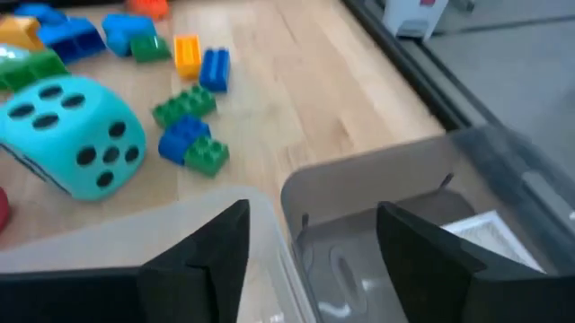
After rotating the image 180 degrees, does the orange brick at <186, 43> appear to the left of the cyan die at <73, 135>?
Yes
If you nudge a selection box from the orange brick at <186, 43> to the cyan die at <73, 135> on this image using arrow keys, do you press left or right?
Left
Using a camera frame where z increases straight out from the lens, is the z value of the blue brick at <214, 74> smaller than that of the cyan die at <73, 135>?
No
